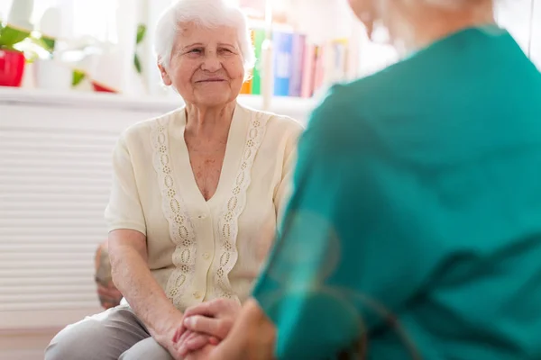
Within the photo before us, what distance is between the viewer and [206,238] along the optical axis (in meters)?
1.54

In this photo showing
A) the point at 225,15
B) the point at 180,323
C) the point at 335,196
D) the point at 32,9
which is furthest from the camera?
the point at 32,9

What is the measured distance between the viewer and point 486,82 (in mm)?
676

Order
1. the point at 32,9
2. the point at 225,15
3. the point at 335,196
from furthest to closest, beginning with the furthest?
the point at 32,9 → the point at 225,15 → the point at 335,196

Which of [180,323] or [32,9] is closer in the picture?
[180,323]

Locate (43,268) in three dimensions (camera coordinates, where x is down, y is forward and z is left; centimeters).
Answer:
(32, 237, 81)

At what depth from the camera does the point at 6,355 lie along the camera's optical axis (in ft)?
7.91

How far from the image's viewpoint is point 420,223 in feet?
2.07

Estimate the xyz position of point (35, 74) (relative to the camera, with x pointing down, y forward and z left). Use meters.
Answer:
(-0.39, 2.41, 0.86)

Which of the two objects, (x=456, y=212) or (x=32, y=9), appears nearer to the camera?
(x=456, y=212)

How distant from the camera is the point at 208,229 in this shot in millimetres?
1537

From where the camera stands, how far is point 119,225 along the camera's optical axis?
5.16 feet

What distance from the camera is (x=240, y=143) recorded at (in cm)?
163

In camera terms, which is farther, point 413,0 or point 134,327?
point 134,327

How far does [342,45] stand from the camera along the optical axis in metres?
2.70

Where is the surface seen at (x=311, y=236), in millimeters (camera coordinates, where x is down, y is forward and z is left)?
(57, 665, -41)

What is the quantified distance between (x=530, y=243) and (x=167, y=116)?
3.96ft

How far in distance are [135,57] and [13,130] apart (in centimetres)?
53

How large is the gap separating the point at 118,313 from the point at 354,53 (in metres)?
1.61

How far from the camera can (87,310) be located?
240 centimetres

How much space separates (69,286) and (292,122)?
1179 millimetres

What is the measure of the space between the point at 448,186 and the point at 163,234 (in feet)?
3.36

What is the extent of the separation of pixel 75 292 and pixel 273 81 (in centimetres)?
110
